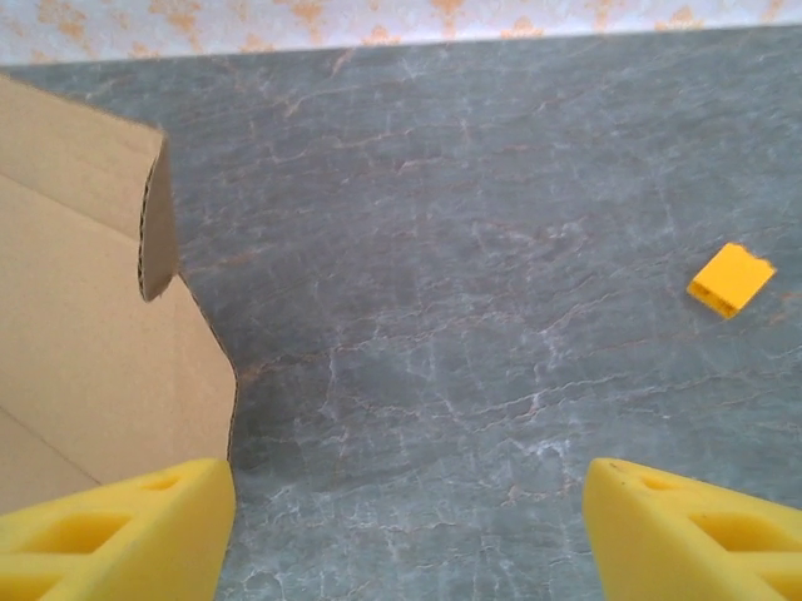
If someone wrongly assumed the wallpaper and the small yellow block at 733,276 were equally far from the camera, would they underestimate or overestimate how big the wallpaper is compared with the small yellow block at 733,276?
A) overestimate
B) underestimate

B

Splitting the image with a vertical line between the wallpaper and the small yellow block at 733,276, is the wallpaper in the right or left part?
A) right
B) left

B

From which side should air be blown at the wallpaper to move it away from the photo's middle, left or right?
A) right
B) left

A

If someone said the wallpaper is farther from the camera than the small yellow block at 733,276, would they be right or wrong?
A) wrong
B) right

B

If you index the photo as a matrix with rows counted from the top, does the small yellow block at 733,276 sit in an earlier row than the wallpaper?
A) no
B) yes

A

